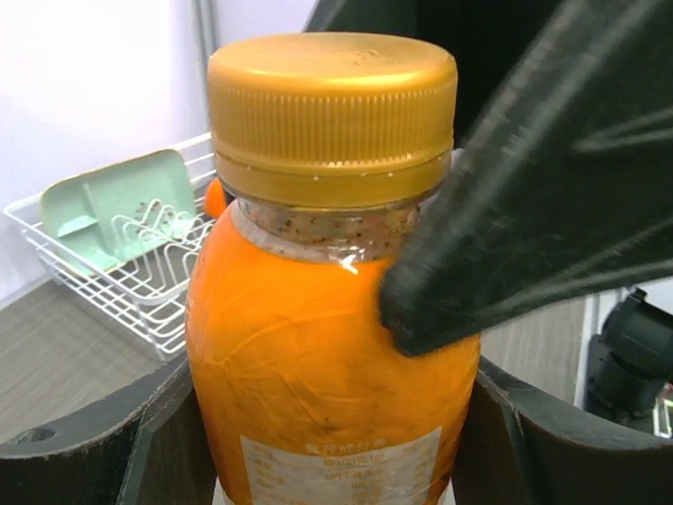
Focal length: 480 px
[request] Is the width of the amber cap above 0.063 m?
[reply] No.
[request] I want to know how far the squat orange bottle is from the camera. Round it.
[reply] 0.09 m.
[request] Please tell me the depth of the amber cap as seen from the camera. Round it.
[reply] 0.07 m.
